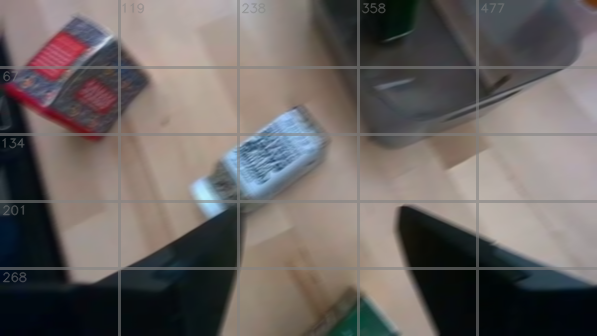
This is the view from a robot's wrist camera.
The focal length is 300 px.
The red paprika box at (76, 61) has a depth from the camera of 23.0 cm.
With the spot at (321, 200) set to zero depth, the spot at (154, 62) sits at 4.4 cm.
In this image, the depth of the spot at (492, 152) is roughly 26.5 cm.
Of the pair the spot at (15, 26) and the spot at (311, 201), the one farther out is the spot at (15, 26).
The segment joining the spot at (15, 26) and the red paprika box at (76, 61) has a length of 18.2 cm.
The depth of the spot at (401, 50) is 29.6 cm.
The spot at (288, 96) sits 28.8 cm from the camera.
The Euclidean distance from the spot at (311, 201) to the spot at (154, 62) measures 21.3 cm.
